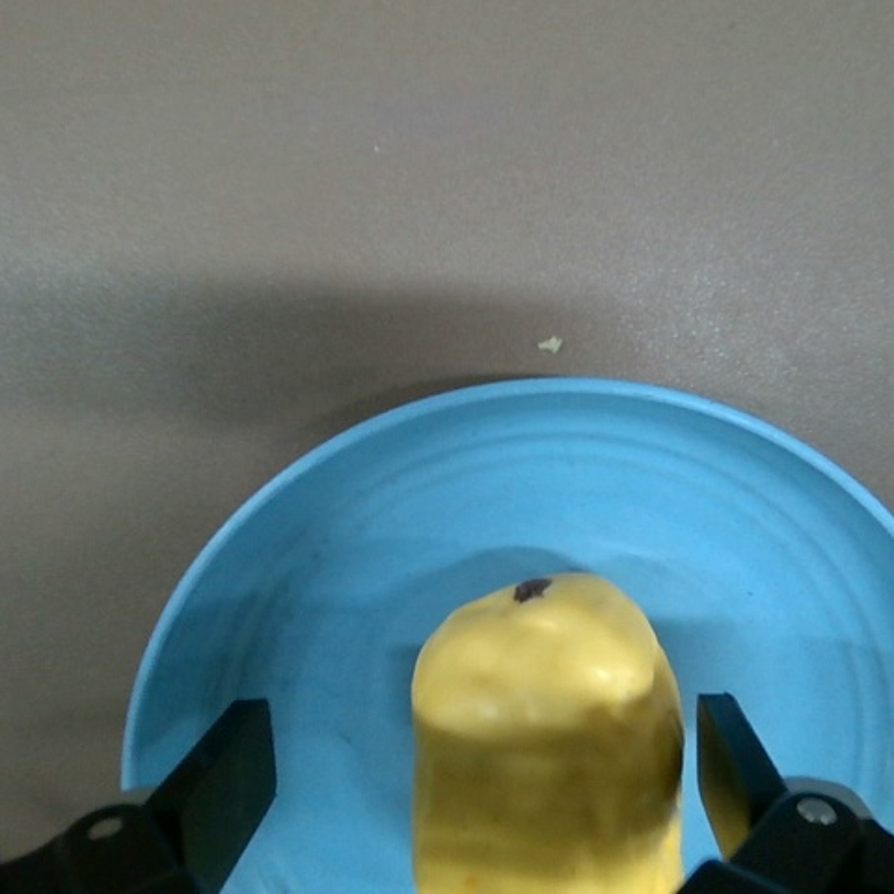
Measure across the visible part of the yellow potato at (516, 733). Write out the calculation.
Real size ~ 5.4 cm
Edges: (414, 733), (682, 733)
Size in the image = 682 - 414 = 268 px
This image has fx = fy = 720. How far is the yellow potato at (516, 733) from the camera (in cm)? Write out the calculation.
Depth = focal length * real size / size in the image = 720 * 5.4 / 268 = 14.5 cm
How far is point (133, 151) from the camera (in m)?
0.160
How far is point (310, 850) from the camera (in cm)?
17.2
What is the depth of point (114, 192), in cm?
16.2
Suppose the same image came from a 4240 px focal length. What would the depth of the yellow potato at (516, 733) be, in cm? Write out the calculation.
Depth = focal length * real size / size in the image = 4240 * 5.4 / 268 = 85.4 cm
